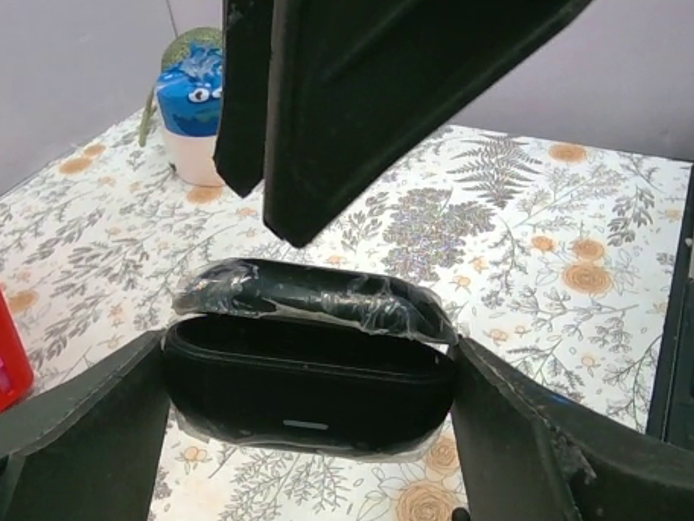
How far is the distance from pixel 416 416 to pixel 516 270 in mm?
431

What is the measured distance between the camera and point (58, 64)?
0.758 m

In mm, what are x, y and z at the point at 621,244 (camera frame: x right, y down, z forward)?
(250, -14, 555)

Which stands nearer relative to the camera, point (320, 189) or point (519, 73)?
point (320, 189)

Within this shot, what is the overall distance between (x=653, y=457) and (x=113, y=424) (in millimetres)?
85

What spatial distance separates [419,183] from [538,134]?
0.208 m

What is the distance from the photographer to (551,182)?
643 millimetres

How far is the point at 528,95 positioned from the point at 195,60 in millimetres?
398

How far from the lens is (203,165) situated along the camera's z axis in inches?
26.13

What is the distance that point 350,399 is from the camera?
0.126 metres

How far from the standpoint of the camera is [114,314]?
20.49 inches

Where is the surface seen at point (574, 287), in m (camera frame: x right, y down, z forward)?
(0.193, 0.023, 0.516)

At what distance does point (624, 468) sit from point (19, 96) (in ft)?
2.679

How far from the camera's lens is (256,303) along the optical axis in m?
0.126

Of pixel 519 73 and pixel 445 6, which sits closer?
pixel 445 6

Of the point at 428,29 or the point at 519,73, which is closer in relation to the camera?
the point at 428,29

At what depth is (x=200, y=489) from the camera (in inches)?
15.11

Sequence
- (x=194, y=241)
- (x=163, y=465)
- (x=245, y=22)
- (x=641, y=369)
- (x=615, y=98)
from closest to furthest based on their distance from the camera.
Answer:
(x=245, y=22), (x=163, y=465), (x=641, y=369), (x=194, y=241), (x=615, y=98)

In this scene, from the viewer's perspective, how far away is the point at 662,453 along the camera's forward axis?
3.16 inches

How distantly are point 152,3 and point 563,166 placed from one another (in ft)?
2.060

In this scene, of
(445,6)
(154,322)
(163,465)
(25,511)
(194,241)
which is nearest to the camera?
(25,511)

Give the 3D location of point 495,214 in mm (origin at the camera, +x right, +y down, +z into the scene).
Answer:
(147, -46, 604)

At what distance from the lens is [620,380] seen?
1.432ft
